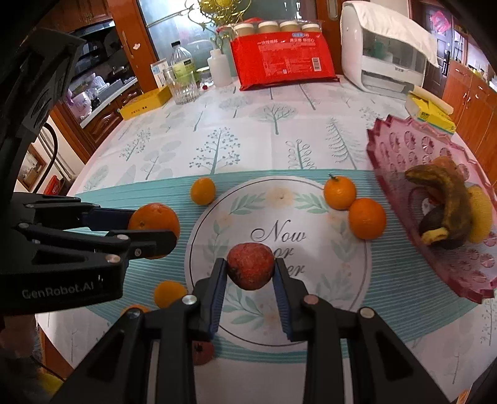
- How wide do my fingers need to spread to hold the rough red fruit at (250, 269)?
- 2.9 centimeters.
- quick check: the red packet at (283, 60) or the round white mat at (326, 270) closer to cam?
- The round white mat.
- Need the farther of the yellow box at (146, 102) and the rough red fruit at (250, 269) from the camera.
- The yellow box.
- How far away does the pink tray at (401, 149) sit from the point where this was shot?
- 20.0 centimeters.
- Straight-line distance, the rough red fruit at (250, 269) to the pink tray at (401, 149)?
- 27.3 centimeters.
